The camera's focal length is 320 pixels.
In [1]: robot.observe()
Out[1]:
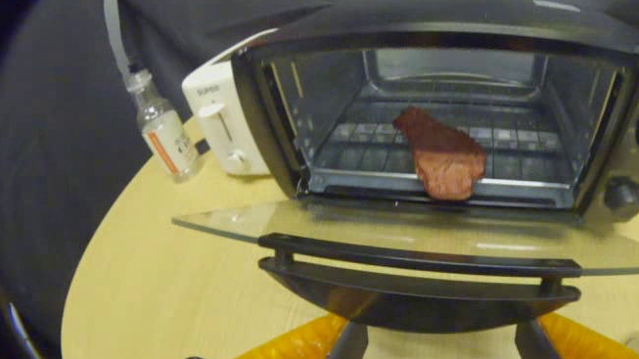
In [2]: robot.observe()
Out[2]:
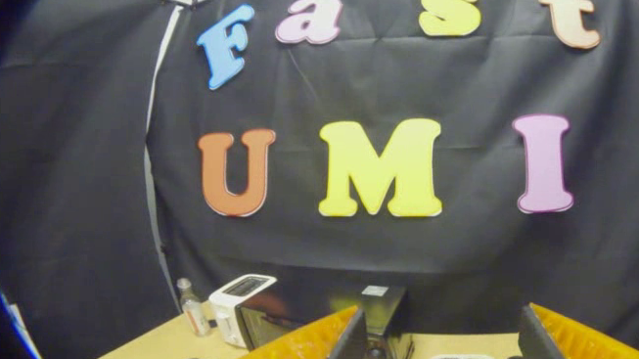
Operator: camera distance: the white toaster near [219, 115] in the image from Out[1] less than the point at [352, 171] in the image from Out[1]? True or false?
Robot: false
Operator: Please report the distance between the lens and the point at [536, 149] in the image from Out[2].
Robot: roughly 0.666 m
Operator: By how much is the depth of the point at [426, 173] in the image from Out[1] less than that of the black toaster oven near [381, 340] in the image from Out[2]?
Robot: 0.228 m
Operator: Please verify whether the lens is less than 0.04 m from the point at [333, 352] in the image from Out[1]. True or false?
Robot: false
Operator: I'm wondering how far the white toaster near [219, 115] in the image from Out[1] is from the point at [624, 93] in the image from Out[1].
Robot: roughly 0.370 m
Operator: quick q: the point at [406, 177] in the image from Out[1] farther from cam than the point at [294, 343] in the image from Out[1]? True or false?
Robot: true
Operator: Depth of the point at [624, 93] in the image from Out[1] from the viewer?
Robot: roughly 0.117 m
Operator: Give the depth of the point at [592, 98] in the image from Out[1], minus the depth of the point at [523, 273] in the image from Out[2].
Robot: -0.520 m
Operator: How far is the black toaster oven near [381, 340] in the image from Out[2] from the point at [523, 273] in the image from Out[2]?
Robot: roughly 0.496 m
